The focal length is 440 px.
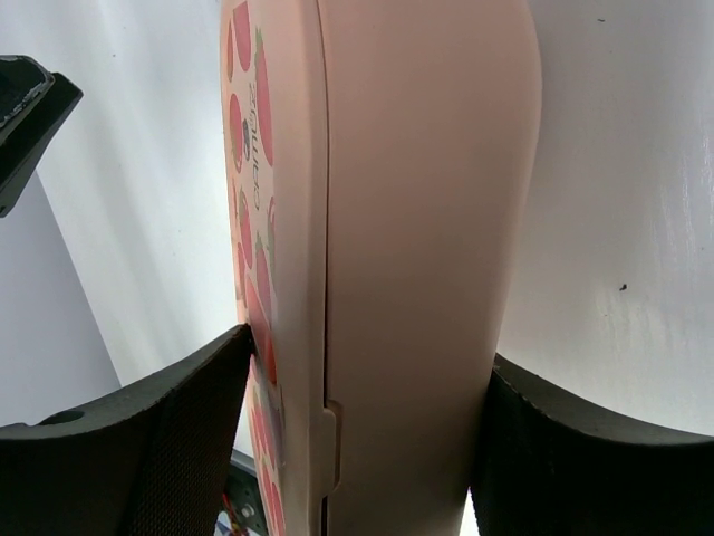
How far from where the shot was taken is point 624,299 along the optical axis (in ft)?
0.53

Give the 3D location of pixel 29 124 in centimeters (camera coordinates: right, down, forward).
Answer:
(-14.6, -6.6, 19.2)

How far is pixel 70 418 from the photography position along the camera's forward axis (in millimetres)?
72

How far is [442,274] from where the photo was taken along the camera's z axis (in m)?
0.08

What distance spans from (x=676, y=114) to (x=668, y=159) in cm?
1.4

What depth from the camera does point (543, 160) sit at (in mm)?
165

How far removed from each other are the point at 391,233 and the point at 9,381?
0.76 metres

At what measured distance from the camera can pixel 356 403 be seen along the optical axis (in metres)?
0.09

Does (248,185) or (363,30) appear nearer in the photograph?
(363,30)

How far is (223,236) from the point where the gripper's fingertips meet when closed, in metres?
0.21

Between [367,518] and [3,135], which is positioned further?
[3,135]

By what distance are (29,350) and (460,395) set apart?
74.4 centimetres

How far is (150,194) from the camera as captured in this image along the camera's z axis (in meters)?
0.39

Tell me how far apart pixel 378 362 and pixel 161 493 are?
0.05m

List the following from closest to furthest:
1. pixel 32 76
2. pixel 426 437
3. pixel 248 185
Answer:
pixel 426 437
pixel 248 185
pixel 32 76

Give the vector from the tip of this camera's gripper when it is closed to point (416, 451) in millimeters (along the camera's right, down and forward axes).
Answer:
(17, 18, -56)

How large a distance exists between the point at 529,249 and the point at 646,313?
48 mm

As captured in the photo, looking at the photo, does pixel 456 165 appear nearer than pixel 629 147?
Yes

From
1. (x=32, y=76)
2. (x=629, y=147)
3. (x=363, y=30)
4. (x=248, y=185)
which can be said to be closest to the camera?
(x=363, y=30)

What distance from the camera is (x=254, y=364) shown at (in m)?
0.15

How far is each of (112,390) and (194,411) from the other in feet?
2.43

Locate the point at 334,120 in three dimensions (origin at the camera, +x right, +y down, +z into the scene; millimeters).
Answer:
(-4, -24, 68)

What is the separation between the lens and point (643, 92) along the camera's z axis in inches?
5.46

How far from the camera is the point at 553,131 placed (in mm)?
159

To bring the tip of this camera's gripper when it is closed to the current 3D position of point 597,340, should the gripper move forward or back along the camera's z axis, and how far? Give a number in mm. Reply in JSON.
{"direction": "forward", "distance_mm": 24}

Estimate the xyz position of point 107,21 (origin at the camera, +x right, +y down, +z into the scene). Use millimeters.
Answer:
(-195, -196, 339)

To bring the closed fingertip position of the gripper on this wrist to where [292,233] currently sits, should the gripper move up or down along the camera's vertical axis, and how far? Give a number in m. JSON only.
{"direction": "up", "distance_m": 0.027}
